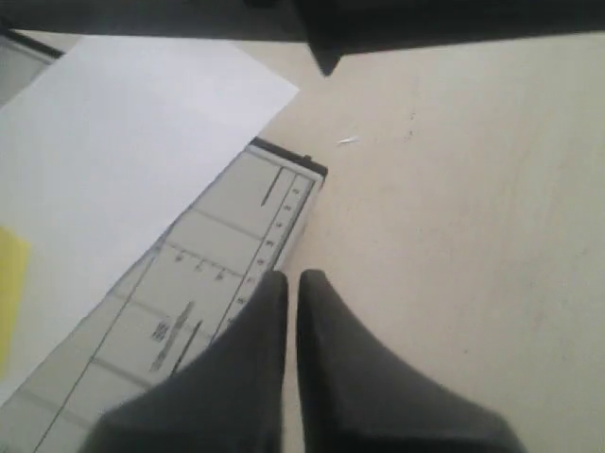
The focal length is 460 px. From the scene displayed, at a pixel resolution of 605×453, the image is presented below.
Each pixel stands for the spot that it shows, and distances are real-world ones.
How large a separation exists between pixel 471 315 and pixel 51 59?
0.26m

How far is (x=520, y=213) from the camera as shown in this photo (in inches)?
10.61

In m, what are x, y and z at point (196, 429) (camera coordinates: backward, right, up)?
(-0.052, -0.012, -0.025)

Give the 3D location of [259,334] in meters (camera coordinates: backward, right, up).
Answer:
(-0.085, -0.008, -0.024)

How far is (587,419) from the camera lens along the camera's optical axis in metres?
0.23

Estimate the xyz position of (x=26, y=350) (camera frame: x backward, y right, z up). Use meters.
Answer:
(-0.190, -0.110, -0.059)

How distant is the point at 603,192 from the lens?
0.912 feet

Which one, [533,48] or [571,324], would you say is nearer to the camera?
[571,324]

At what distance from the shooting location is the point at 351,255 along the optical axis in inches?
9.95

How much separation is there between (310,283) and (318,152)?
0.568ft

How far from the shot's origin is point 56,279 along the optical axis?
0.20m

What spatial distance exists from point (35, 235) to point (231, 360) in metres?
0.17

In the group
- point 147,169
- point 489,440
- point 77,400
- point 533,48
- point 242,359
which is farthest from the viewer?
point 533,48

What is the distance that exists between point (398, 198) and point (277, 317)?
18.8 centimetres

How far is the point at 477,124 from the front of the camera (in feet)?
0.96

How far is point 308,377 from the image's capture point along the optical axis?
96 millimetres

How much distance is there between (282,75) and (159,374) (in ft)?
0.63

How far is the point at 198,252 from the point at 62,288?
0.191 ft

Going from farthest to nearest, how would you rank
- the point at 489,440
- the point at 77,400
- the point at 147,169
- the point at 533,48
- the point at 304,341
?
1. the point at 533,48
2. the point at 147,169
3. the point at 77,400
4. the point at 304,341
5. the point at 489,440

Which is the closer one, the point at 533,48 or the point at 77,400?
the point at 77,400

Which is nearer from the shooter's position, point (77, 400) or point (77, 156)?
point (77, 400)

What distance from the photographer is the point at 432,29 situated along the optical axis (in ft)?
0.41

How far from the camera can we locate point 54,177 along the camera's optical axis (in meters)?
0.22
